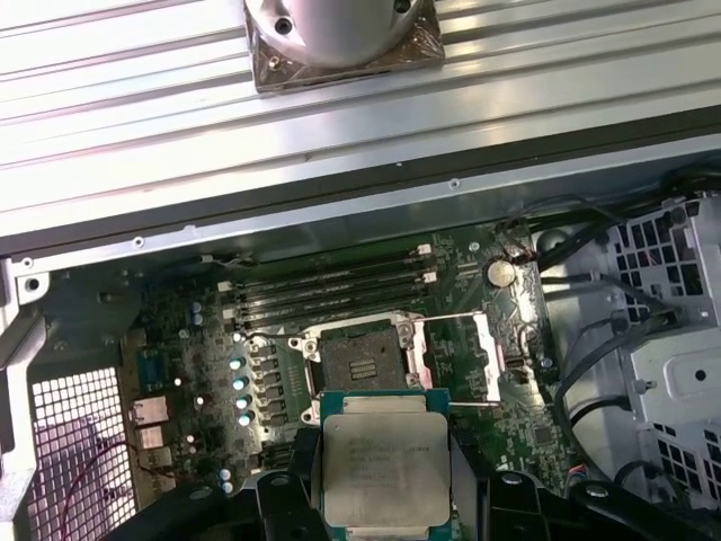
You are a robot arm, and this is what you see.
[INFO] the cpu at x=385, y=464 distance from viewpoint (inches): 6.1
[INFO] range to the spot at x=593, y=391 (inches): 13.4
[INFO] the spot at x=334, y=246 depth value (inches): 12.8
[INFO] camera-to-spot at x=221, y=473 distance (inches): 12.6
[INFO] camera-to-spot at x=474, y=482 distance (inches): 4.6
